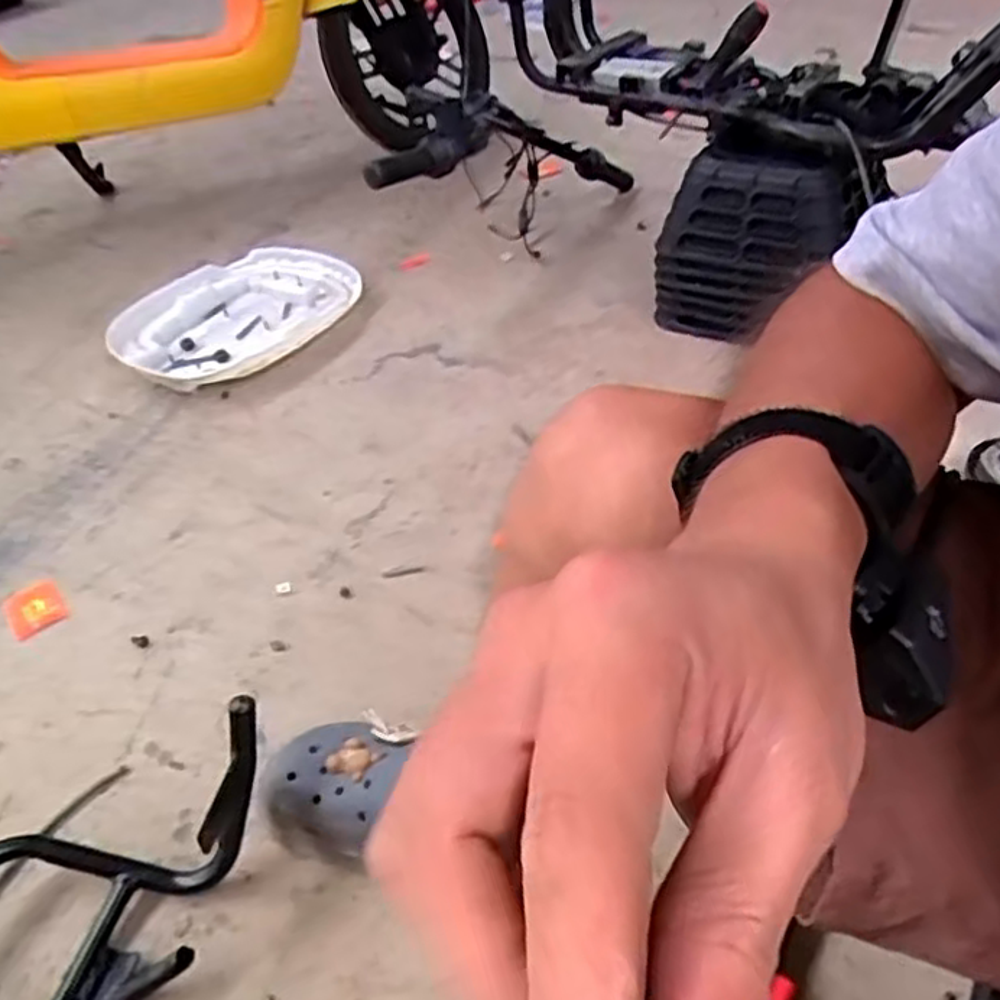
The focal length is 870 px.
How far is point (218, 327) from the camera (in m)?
1.292
